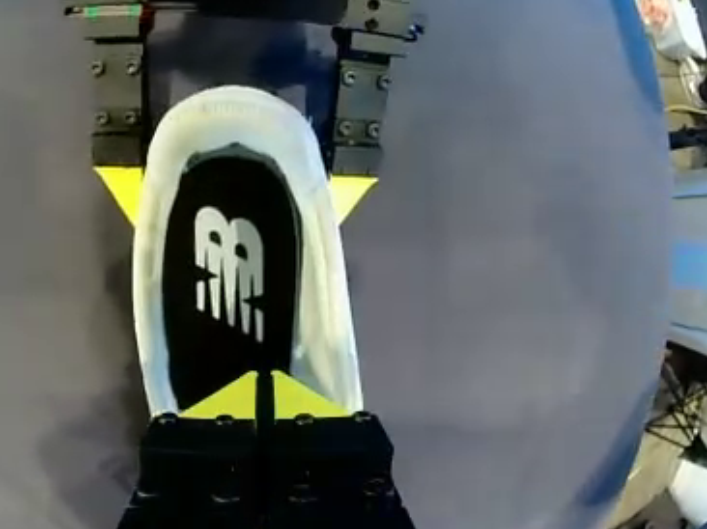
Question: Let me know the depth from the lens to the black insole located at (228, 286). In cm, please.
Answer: 16.9 centimeters.

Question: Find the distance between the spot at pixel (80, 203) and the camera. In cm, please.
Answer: I'd say 17.9 centimeters.

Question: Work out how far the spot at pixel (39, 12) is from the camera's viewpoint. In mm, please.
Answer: 154 millimeters from the camera.

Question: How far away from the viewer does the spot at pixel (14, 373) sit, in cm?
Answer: Somewhere near 17.3 centimeters.

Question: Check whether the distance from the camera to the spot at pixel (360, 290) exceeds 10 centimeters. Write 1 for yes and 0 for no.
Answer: 1

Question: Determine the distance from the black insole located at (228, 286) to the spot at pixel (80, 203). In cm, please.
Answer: Estimated: 9.9 centimeters.

